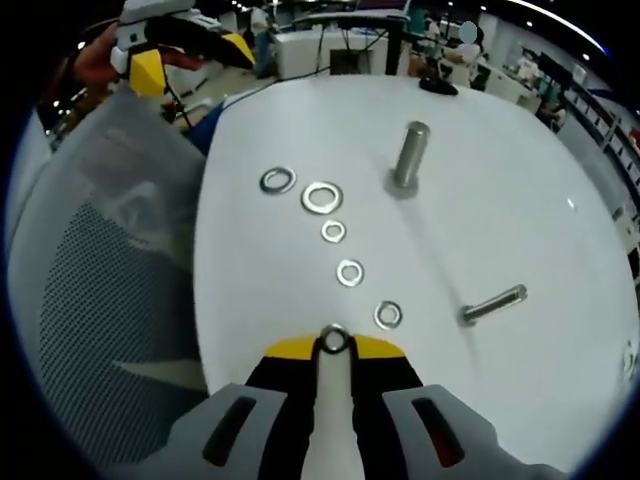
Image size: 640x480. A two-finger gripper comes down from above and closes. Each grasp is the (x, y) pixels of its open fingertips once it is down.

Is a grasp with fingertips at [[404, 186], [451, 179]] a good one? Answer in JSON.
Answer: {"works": false, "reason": "misses"}

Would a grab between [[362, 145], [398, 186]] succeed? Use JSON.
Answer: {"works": false, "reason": "misses"}

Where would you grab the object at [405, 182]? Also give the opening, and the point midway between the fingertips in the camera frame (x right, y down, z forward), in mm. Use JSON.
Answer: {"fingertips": [[386, 149], [434, 165]], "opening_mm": 41, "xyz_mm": [67, -70, 151]}

